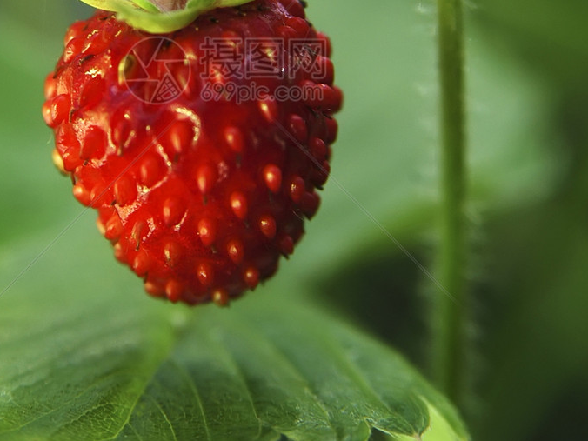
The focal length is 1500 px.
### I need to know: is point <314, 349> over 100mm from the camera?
no

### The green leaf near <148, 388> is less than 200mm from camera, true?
yes

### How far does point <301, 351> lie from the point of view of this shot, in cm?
roughly 8.2cm

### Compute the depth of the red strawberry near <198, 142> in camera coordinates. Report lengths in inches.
roughly 2.8in

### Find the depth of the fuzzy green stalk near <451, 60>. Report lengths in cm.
roughly 7.5cm

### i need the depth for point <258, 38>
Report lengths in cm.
roughly 7.3cm

